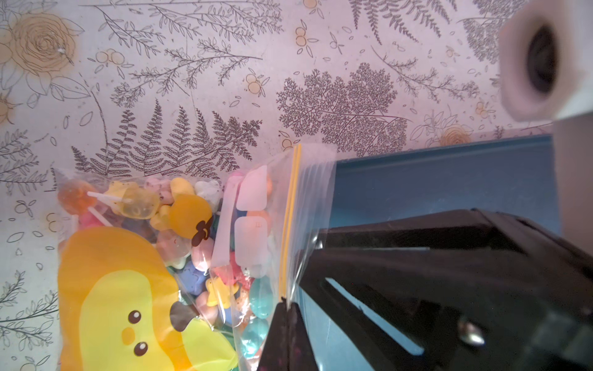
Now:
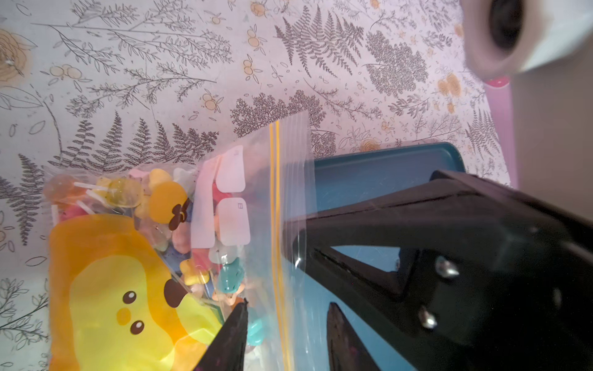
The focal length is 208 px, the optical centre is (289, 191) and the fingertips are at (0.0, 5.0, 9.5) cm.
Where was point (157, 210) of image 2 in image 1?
[177, 224]
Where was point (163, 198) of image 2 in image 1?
[184, 213]
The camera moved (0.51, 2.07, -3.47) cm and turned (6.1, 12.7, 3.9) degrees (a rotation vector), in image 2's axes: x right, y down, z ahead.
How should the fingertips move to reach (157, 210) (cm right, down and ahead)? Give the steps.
Match in image 1: (177, 224)
Lens distortion: small
Corrected for the turn = (177, 224) rotated by (-6.1, -12.7, -3.9) degrees = (108, 266)
Disparity in y = 266 - 210 = 56 px
Pixels from centre = 266 - 191 = 75 px
Depth = (focal length × move down - pixels from centre × move ahead) / disparity = (208 × 2.07 - 75 × (-3.47)) / 56 = (430.56 - (-260.25)) / 56 = 690.81 / 56 = 12.3 cm
Right of the camera = (x - centre x) × depth / focal length = (157 - 289) × 12.3 / 208 = -7.8 cm
Down from the camera = (y - centre y) × depth / focal length = (210 - 191) × 12.3 / 208 = 1.1 cm
From the fingertips = (right, down, depth) - fingertips = (-7.8, 1.1, 12.3) - (0.0, 5.0, 9.5) = (-7.8, -3.9, 2.8) cm
Between the fingers? no
